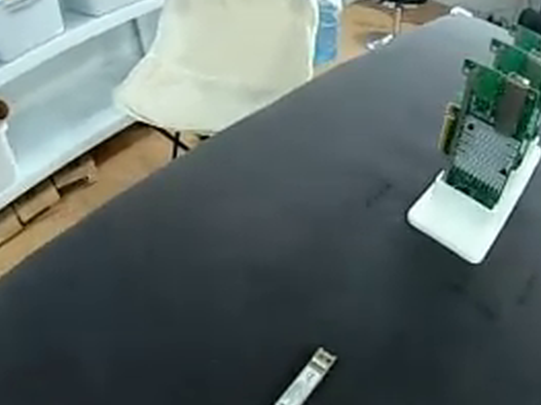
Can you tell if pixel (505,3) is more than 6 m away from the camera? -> No.
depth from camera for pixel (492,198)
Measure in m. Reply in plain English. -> Looks like 0.34 m.
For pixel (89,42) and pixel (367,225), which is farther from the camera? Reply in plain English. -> Pixel (89,42) is more distant.
